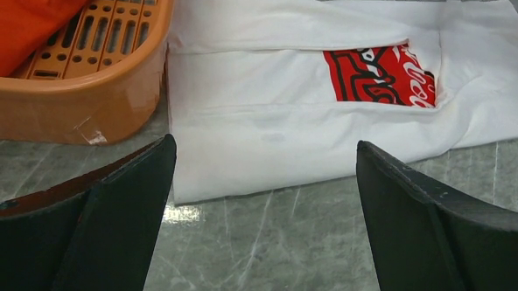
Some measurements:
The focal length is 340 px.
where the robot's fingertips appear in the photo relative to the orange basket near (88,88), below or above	below
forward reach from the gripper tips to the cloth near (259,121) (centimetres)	16.8
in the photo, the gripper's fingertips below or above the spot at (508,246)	above
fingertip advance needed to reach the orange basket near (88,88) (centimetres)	6.5
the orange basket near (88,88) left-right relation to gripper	left
